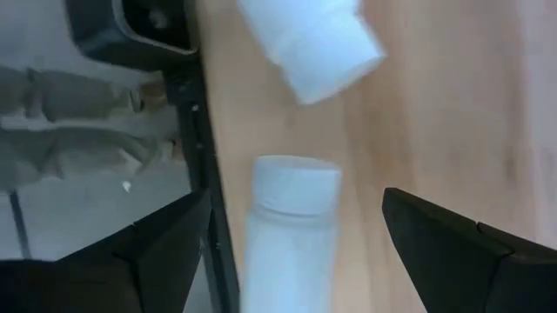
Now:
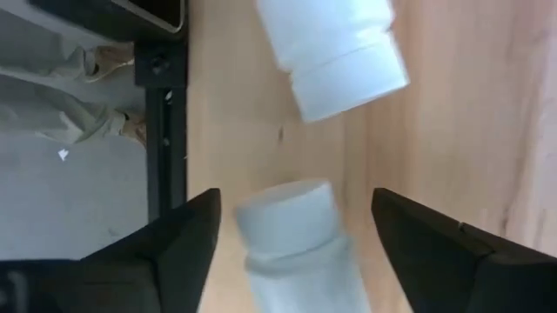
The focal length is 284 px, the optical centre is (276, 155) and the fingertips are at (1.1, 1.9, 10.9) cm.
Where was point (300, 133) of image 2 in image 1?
[303, 117]
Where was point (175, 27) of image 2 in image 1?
[188, 50]
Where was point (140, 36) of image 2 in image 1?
[164, 63]
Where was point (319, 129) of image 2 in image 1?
[319, 113]
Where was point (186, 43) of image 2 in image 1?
[200, 63]
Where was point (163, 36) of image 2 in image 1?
[180, 59]
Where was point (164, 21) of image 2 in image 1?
[179, 48]
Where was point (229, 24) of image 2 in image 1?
[231, 40]
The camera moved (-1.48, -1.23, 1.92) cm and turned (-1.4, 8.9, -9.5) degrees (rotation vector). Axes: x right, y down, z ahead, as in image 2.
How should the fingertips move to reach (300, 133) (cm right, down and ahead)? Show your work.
In image 1: (303, 117)
Lens distortion: small
With the camera's turn undone = (303, 117) rotated by (1.4, -8.9, 9.5) degrees = (265, 111)
Shift in x = 265 − 300 = -35 px
Pixels from centre = 265 − 276 = -11 px
Depth = (focal length × move right − pixels from centre × move ahead) / shift = (284 × (-1.48) − (-11) × 1.92) / (-35) = (-420.32 − (-21.12)) / (-35) = -399.2 / (-35) = 11.4 cm
Right of the camera = (x − centre x) × depth / focal length = (300 − 276) × 11.4 / 284 = 1.0 cm
Down from the camera = (y − centre y) × depth / focal length = (133 − 155) × 11.4 / 284 = -0.9 cm
From the fingertips = (right, down, depth) − fingertips = (1.0, -0.9, 11.4) − (1.1, 1.9, 10.9) = (-0.1, -2.8, 0.5) cm
Would the fingertips close on that exact spot? no
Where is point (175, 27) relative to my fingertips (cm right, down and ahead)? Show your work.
In image 1: (188, 50)
Lens distortion: small
With the camera's turn undone = (188, 50) rotated by (1.4, -8.9, 9.5) degrees = (157, 18)
Shift in x = 157 − 175 = -18 px
Pixels from centre = 157 − 276 = -119 px
Depth = (focal length × move right − pixels from centre × move ahead) / shift = (284 × (-1.48) − (-119) × 1.92) / (-18) = (-420.32 − (-228.48)) / (-18) = -191.84 / (-18) = 10.7 cm
Right of the camera = (x − centre x) × depth / focal length = (175 − 276) × 10.7 / 284 = -3.8 cm
Down from the camera = (y − centre y) × depth / focal length = (27 − 155) × 10.7 / 284 = -4.8 cm
From the fingertips = (right, down, depth) − fingertips = (-3.8, -4.8, 10.7) − (1.1, 1.9, 10.9) = (-4.9, -6.7, -0.2) cm
Would the fingertips close on that exact spot? no
